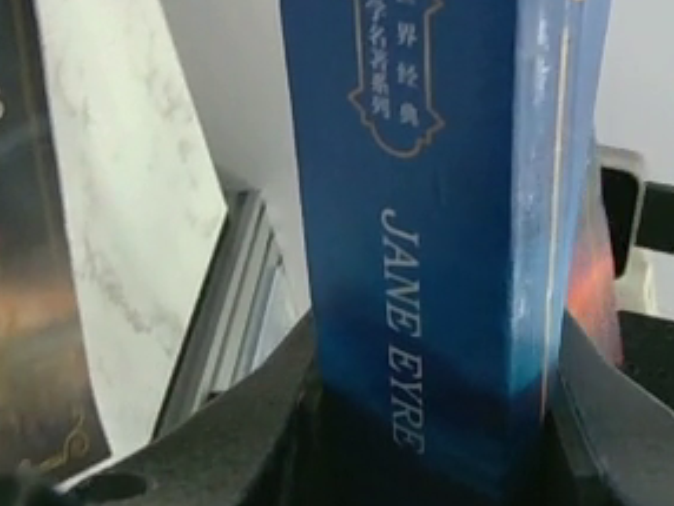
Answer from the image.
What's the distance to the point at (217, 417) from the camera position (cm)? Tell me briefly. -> Approximately 9.4 centimeters.
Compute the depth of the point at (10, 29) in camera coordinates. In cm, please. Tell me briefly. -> Looks like 34.0 centimeters.
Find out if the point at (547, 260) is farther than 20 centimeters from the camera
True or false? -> False.
